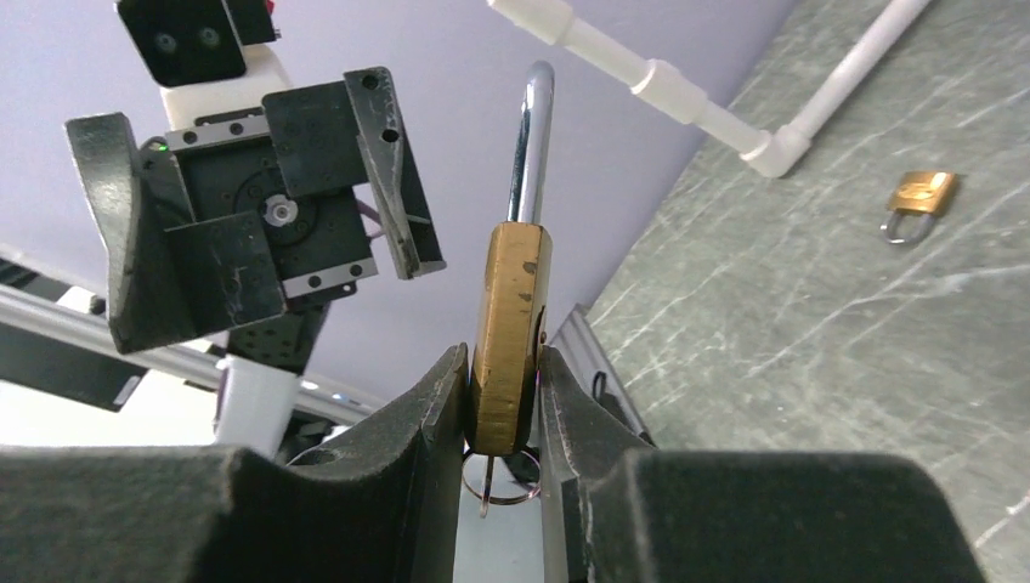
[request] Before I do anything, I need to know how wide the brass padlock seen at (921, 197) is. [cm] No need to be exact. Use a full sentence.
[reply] To fit around the brass padlock seen at (921, 197), the fingers should spread 4cm.
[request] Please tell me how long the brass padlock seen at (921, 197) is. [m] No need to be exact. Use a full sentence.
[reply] Taking its longest dimension, the brass padlock seen at (921, 197) measures about 0.06m.
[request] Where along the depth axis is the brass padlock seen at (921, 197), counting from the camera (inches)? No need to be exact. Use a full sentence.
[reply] From where the picture was taken, the brass padlock seen at (921, 197) is about 15in away.
